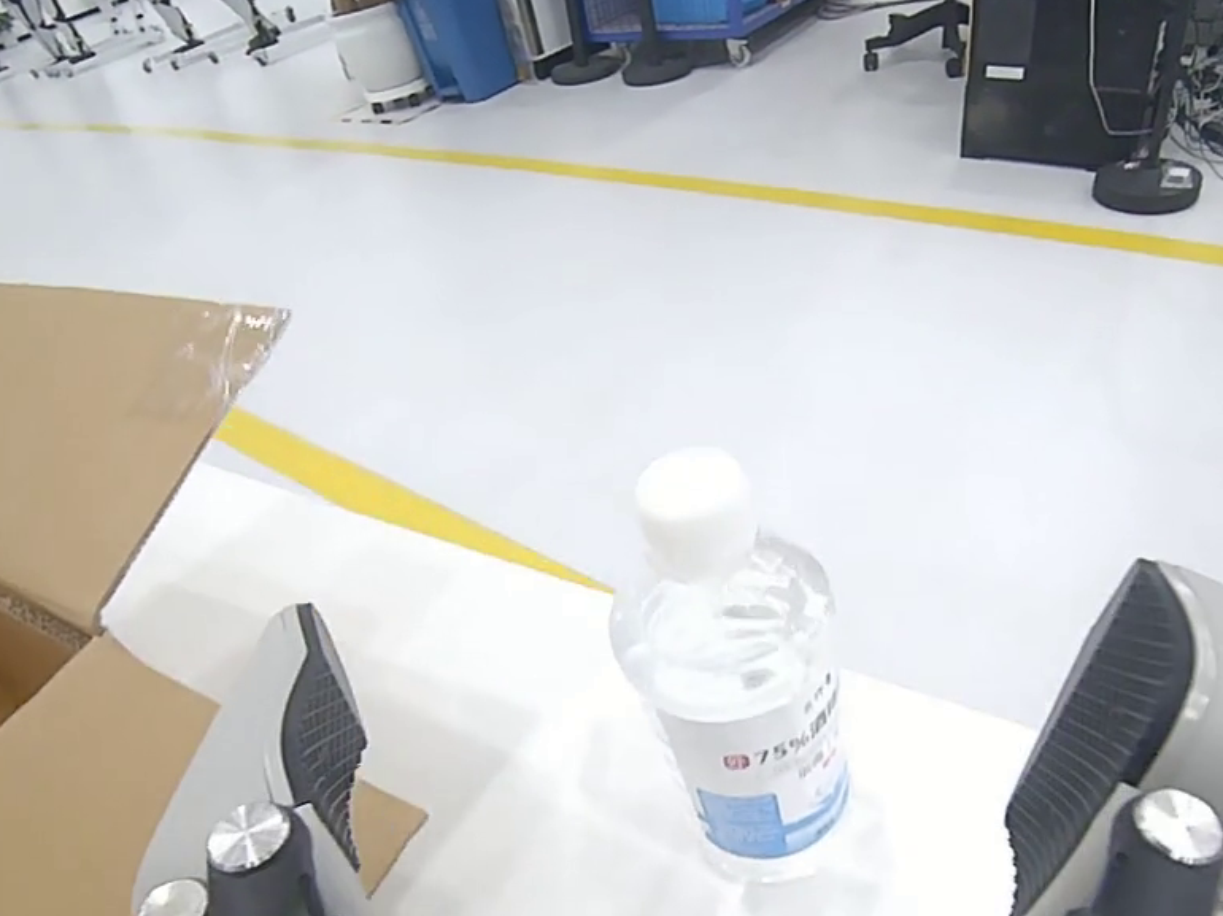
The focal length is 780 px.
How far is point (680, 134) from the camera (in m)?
2.833
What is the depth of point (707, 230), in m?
2.213
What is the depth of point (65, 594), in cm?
22.3
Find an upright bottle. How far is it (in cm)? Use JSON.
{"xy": [737, 691], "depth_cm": 21.5}
